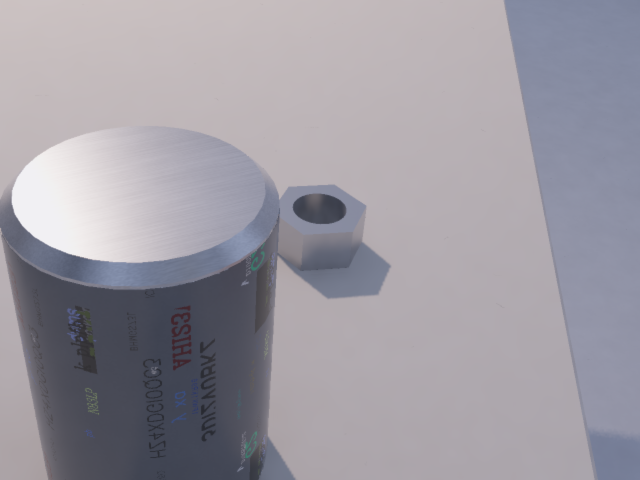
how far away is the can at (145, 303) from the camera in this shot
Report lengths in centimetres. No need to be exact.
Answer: 20 centimeters
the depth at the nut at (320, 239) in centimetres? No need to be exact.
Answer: 37 centimeters
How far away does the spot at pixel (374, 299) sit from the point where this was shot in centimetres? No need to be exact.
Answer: 36 centimeters
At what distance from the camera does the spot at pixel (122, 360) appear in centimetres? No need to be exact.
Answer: 21 centimeters
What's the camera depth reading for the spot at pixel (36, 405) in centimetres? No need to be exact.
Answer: 24 centimeters
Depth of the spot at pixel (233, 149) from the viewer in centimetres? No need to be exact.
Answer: 24 centimeters
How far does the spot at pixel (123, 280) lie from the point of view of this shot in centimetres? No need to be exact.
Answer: 20 centimeters
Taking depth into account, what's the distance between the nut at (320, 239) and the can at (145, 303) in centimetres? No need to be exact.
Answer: 17 centimeters
